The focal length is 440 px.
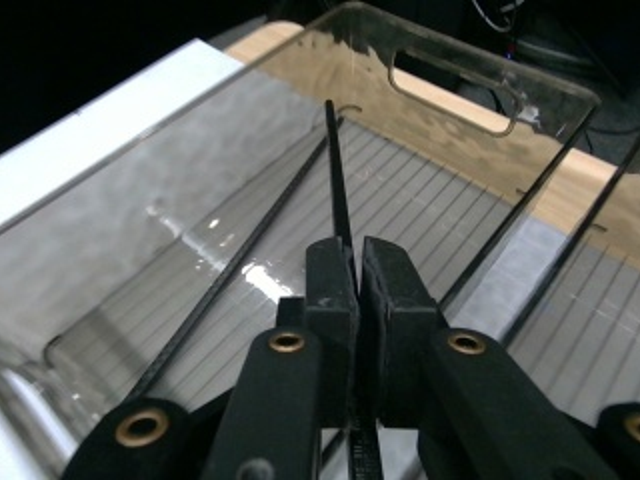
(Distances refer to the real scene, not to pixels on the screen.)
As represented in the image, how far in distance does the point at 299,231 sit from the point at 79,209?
11.6 cm

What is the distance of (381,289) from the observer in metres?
0.082

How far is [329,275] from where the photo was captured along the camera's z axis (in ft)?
0.283

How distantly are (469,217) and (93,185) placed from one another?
0.203 meters

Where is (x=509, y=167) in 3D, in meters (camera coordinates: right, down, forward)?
(0.113, -0.044, 0.264)

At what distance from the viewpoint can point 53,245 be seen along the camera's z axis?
7.63 inches

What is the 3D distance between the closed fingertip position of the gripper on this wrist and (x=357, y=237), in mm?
143

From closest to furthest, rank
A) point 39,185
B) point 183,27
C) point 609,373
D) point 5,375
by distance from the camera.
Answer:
point 5,375 < point 609,373 < point 39,185 < point 183,27

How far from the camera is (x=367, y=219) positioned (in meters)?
0.262

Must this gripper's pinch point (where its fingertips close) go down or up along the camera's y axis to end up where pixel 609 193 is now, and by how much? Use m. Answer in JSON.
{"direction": "up", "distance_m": 0.026}

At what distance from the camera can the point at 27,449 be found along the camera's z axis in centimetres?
12.4

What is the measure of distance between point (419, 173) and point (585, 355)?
5.40 inches

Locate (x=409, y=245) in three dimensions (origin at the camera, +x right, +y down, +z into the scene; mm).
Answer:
(51, 3, 250)

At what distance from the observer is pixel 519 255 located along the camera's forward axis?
244 millimetres

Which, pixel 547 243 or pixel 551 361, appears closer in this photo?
pixel 551 361

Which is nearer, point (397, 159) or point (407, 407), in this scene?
point (407, 407)

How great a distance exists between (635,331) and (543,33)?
1.555 meters

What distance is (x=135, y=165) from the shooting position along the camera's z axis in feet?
0.680

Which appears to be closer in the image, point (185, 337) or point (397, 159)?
point (185, 337)

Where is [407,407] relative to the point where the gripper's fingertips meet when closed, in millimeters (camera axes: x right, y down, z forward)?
(10, 23, -35)

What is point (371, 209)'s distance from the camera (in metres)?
0.266

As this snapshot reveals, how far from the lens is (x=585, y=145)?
4.017 feet

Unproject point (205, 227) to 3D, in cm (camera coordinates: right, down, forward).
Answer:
(-7.0, -0.8, 26.1)

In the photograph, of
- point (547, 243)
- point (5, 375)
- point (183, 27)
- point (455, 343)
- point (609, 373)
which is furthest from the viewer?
point (183, 27)

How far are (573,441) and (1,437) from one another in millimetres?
241

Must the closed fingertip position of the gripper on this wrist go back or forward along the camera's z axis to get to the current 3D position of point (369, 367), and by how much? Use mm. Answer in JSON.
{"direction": "back", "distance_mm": 30}
